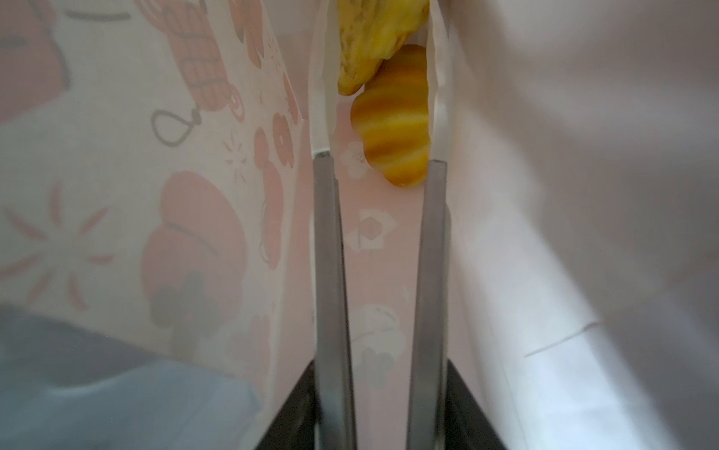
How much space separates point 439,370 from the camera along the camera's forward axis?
78mm

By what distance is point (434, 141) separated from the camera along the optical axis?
97mm

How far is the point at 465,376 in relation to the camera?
0.803 ft

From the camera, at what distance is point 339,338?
82 millimetres
